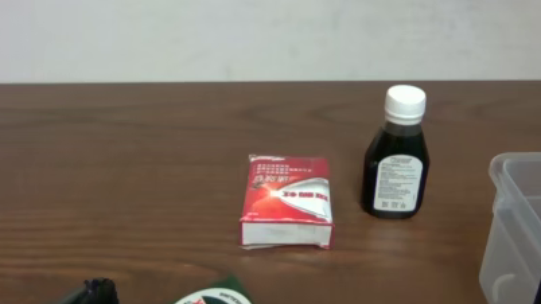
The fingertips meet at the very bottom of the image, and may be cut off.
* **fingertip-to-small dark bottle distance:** 255 mm
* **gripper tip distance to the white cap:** 251 mm
